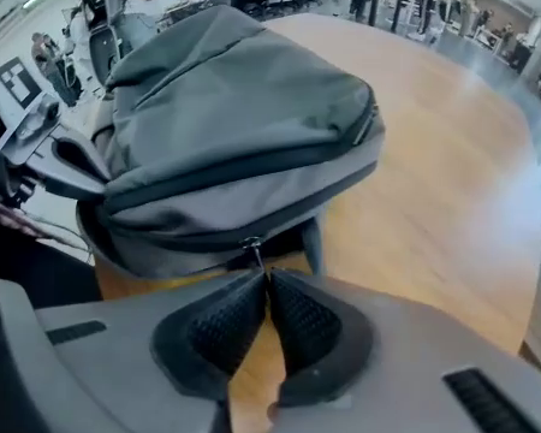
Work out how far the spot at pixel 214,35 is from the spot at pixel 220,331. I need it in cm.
35.4 centimetres.

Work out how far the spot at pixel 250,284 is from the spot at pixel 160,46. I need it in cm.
37.0 centimetres.

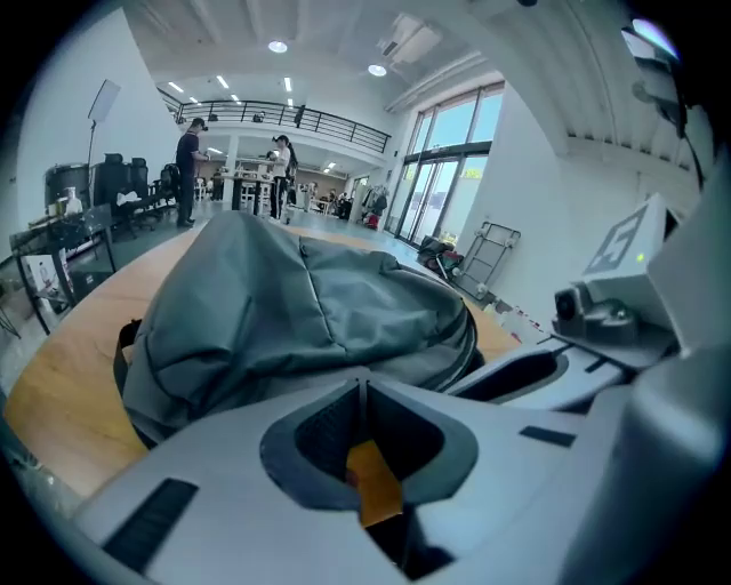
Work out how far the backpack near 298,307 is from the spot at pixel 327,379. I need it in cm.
8.5 centimetres.

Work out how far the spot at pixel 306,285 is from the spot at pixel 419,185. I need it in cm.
496.5 centimetres.

